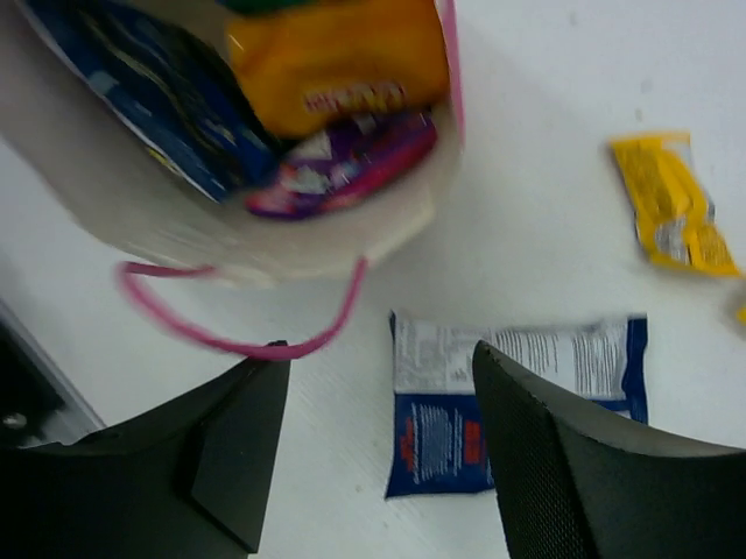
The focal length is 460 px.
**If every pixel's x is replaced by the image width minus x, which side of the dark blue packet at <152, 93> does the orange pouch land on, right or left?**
left

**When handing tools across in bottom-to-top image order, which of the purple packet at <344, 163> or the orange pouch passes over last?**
the orange pouch

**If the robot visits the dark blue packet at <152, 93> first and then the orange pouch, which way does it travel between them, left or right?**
right

